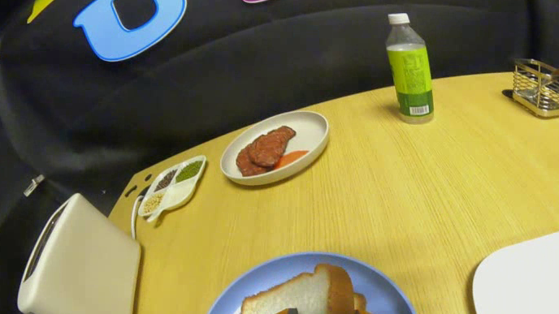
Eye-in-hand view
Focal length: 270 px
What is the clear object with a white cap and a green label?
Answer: A plastic bottle
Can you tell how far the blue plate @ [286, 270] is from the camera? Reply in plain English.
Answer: I'd say 8.8 inches.
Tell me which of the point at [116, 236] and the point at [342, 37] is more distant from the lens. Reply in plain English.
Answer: I'd go with the point at [342, 37].
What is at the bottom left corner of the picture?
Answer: It is a white toaster.
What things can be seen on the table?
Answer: Toaster, divided dish, bowl of food, bottle, wire basket, blue plate with bread, white plate or tray
